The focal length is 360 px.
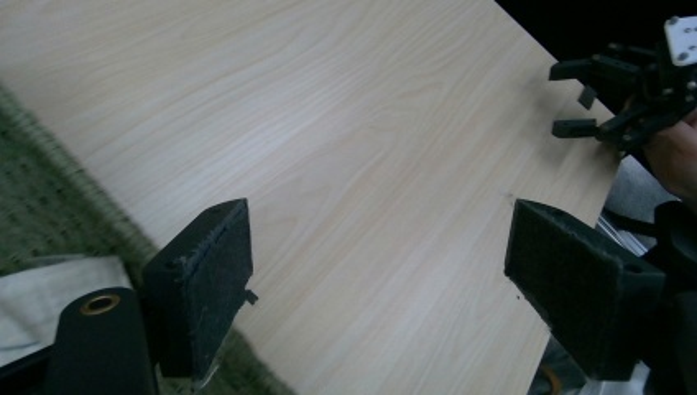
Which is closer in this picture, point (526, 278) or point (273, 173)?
point (526, 278)

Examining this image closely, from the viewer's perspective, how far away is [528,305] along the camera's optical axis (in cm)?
32.8

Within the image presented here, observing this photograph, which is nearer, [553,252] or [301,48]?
[553,252]

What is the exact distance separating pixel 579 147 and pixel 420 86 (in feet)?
0.753

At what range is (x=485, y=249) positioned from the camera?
33.5 centimetres

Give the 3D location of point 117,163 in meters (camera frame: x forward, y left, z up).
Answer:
(0.252, 0.165, 0.024)

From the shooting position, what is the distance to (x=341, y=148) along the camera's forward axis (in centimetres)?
32.2

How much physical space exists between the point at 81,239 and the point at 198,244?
204 mm

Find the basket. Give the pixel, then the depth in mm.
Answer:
[50,204], 223 mm

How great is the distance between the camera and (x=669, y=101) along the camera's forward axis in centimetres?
35.7

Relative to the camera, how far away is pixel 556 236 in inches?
3.16

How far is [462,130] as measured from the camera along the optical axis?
38.8cm

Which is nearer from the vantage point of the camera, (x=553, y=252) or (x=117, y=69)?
(x=553, y=252)

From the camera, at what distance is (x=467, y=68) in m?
0.436

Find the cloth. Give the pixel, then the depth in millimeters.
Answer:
(36,300), 181 millimeters

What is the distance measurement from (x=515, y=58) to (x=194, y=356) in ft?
1.749

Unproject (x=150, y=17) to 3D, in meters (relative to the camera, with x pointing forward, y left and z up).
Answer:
(0.307, 0.172, 0.156)

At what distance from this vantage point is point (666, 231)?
0.441 metres

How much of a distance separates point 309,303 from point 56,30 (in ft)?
0.937
